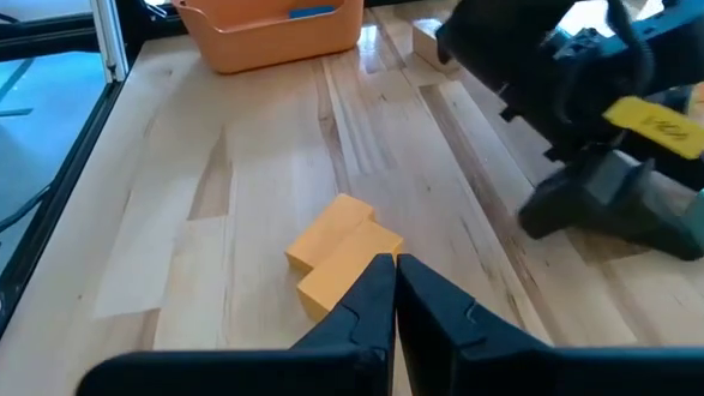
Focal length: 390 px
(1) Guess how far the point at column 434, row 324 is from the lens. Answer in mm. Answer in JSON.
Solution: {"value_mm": 66}
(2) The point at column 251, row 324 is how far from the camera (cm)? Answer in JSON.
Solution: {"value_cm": 22.7}
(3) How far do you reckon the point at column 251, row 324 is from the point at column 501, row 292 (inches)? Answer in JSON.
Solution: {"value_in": 5.8}
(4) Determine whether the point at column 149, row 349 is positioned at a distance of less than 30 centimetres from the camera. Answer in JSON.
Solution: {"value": true}
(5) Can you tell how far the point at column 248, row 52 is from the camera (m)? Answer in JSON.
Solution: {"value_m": 0.420}
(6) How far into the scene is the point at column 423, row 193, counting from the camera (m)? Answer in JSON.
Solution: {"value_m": 0.288}
